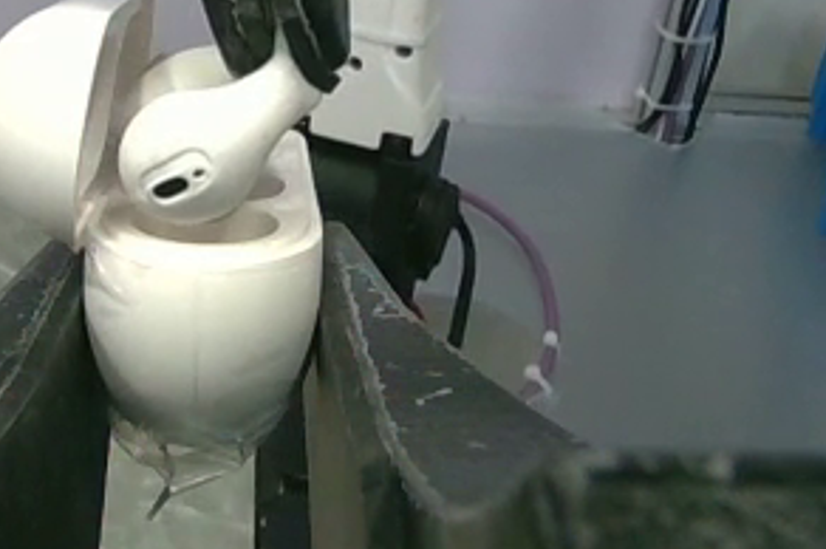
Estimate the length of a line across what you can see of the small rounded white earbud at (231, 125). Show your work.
Physical span ≈ 2.0 cm
Edge pixels: (132, 201), (299, 74)
Span in the image = √((299 - 132)² + (201 - 74)²) = 210 px
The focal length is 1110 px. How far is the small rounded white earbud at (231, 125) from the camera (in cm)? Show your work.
Depth = focal length × physical span / span in the image = 1110 × 2.0 / 210 = 10.6 cm
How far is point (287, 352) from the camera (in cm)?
9.6
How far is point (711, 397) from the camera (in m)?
0.575
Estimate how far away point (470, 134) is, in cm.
80.2
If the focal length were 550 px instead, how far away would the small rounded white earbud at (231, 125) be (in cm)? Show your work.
Depth = focal length × physical span / span in the image = 550 × 2.0 / 210 = 5.2 cm
